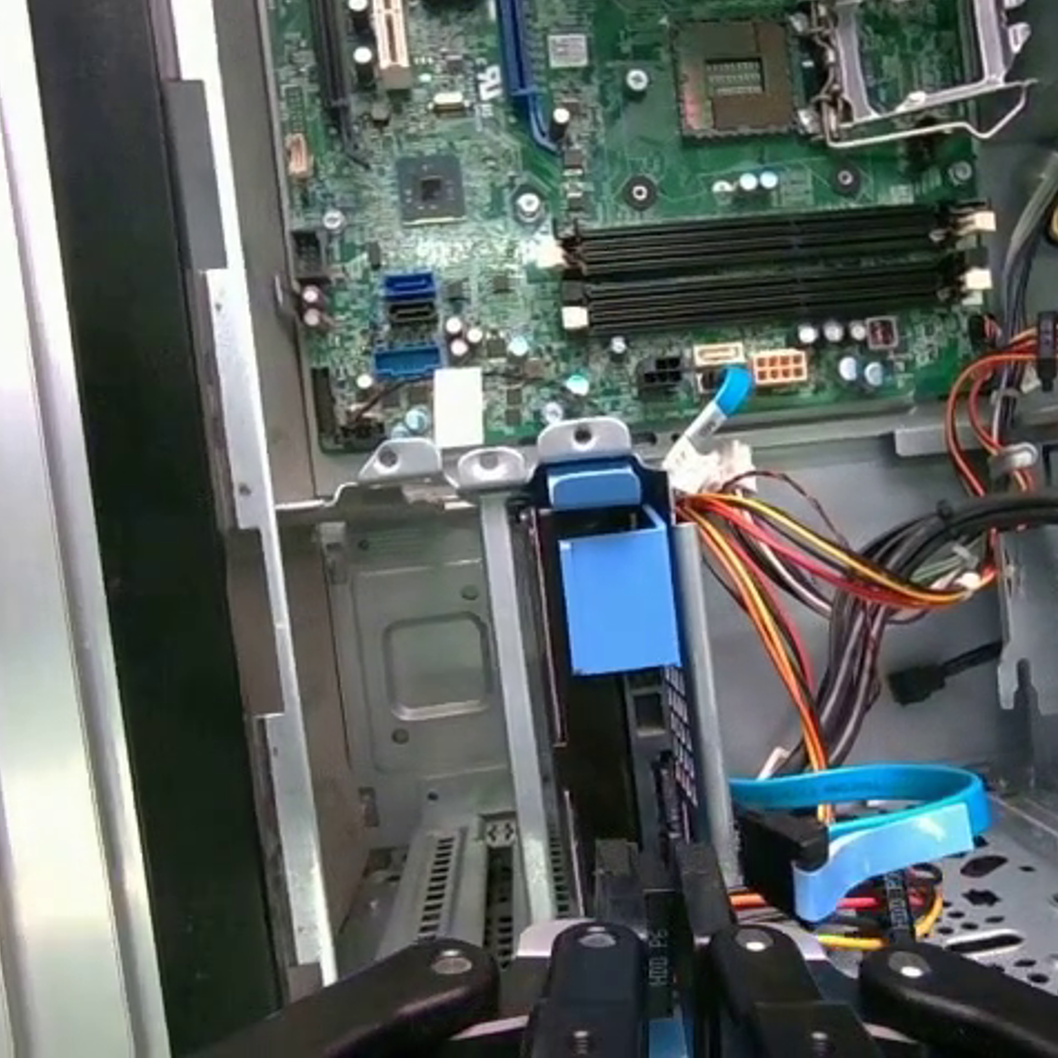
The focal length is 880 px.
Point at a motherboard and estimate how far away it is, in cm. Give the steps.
Pixel: (572, 203)
Endpoints: (290, 224), (975, 178)
Span in the image = sqrt((975 - 290)^2 + (224 - 178)^2) = 687 px
Physical span: about 24.0 cm
Distance = focal length * physical span / span in the image = 880 * 24.0 / 687 = 30.7 cm
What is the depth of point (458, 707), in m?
0.315
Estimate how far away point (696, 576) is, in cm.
17.6
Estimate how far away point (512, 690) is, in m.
0.168
